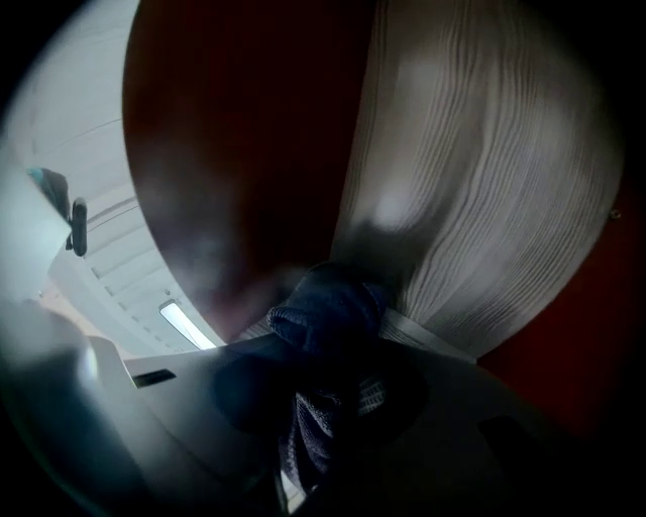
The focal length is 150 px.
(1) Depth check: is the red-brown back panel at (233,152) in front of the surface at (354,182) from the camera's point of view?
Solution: Yes
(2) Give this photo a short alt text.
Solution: Wrist camera view of a dark bunched cloth
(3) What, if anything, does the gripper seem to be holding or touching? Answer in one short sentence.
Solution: It seems to be holding a bunched-up, dark blue piece of fabric.
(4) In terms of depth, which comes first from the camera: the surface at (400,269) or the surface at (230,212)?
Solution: For the surface at (400,269) versus the surface at (230,212), closer to the camera is the surface at (230,212).
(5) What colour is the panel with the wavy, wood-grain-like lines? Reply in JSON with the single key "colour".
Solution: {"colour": "grey"}
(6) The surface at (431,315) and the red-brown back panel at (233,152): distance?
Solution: Taking depth into account, the surface at (431,315) and the red-brown back panel at (233,152) are 18.6 centimetres apart.
